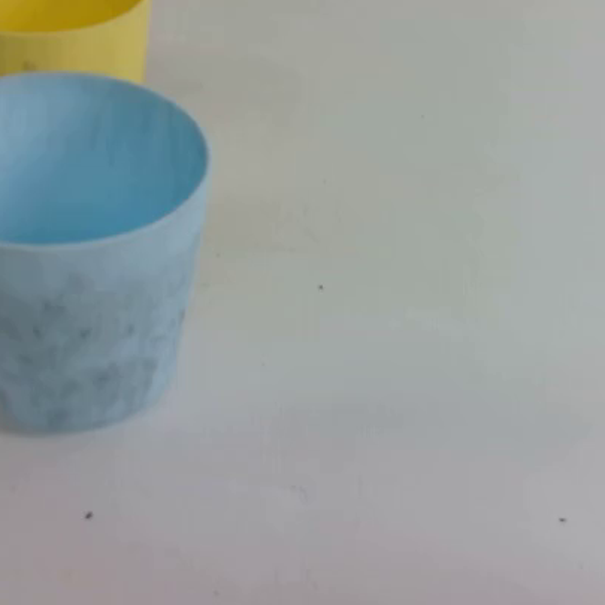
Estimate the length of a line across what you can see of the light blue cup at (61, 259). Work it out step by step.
Physical span: about 10.6 cm
Edge pixels: (61, 73), (61, 430)
Span in pixels = 430 - 73 = 357 px
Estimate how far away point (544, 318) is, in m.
0.353
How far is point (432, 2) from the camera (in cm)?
54.0
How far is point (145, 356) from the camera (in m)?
0.263
